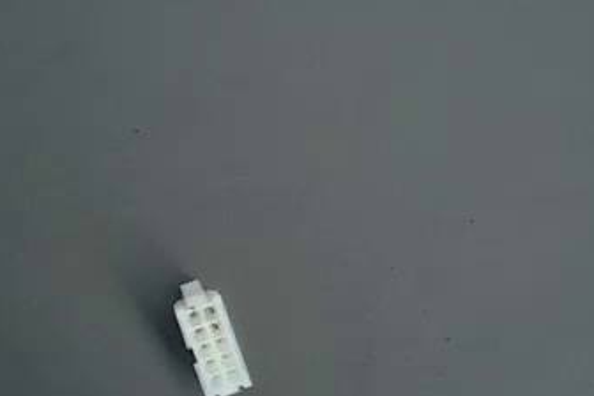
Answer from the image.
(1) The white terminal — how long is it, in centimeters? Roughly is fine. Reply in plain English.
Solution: Judging from the image, the white terminal is about 3 cm long.
